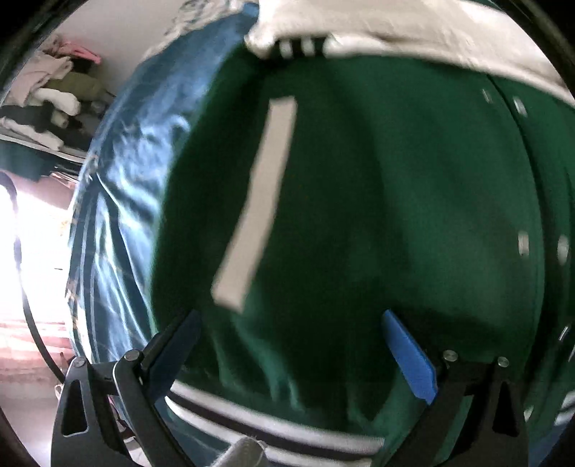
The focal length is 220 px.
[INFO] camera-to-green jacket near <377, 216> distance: 11.1 cm
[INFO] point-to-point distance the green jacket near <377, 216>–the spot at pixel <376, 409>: 10.8 cm
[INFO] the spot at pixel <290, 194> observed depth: 13.0 cm
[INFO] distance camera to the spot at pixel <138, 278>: 18.6 cm
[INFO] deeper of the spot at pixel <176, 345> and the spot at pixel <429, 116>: The spot at pixel <429, 116>
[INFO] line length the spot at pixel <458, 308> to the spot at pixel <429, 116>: 11.5 cm
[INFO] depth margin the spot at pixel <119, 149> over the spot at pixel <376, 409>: 19.4 cm
